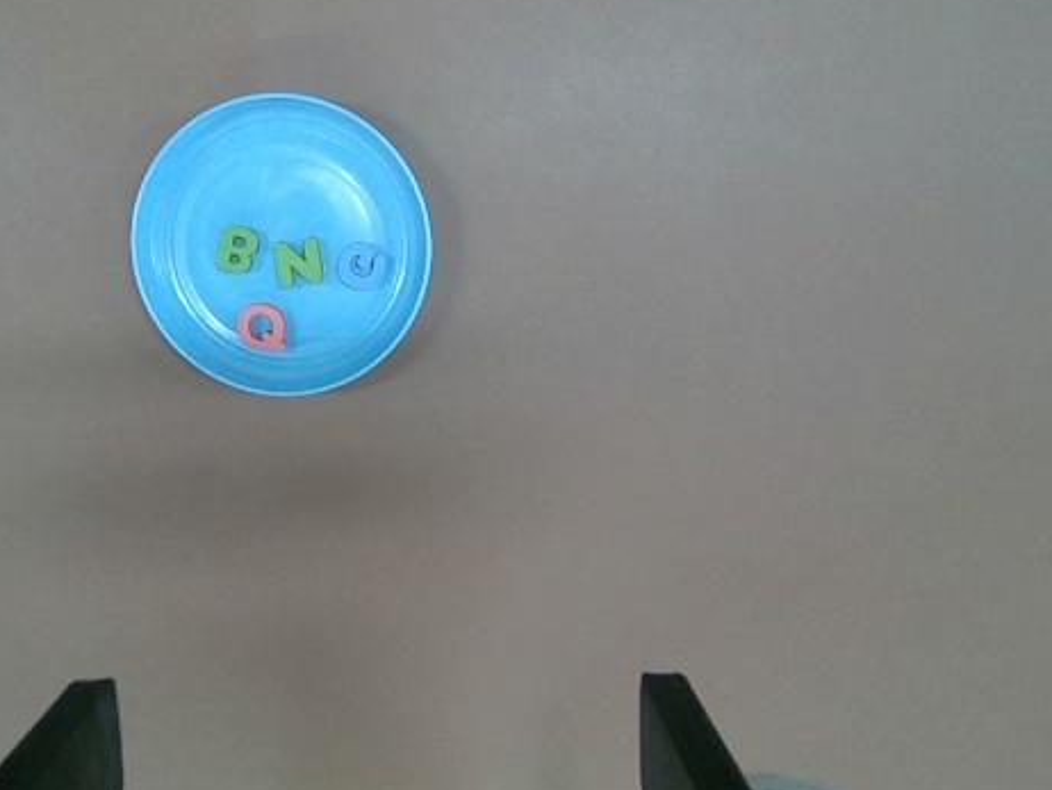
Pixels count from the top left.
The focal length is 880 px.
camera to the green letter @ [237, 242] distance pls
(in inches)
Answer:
23.5 inches
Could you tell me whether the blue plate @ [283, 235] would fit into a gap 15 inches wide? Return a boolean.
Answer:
true
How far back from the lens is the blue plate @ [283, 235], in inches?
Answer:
23.6 inches
